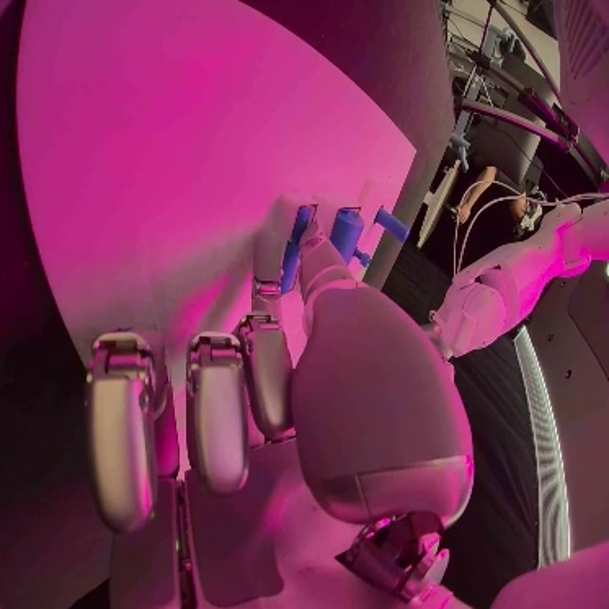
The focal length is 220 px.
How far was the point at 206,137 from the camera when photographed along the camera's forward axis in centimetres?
6.9

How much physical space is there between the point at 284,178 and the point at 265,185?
1.4 cm

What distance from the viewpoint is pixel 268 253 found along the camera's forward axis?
12.1cm

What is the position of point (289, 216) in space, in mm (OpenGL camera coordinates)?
(-8, 40, -122)

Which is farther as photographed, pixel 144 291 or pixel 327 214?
pixel 327 214

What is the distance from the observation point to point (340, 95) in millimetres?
112

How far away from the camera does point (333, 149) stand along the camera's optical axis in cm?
13.4

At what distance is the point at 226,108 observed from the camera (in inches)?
2.71

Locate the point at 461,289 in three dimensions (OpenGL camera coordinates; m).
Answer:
(0.274, 0.022, -0.329)

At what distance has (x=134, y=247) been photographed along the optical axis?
0.066m

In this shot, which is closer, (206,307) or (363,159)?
(206,307)

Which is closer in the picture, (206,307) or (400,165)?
(206,307)

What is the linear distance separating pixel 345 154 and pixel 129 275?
0.486ft

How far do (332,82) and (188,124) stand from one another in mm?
86

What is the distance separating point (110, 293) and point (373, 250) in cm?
33.1

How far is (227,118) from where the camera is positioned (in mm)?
72

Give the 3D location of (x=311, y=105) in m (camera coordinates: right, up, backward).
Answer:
(0.004, 0.086, -0.100)

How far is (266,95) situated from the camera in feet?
0.258

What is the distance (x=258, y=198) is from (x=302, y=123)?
4.1cm

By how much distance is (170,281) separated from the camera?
87mm

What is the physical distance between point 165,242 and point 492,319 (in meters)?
0.405

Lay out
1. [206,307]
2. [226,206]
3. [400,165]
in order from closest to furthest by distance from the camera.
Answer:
[226,206], [206,307], [400,165]

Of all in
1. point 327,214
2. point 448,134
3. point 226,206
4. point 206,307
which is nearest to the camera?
point 226,206
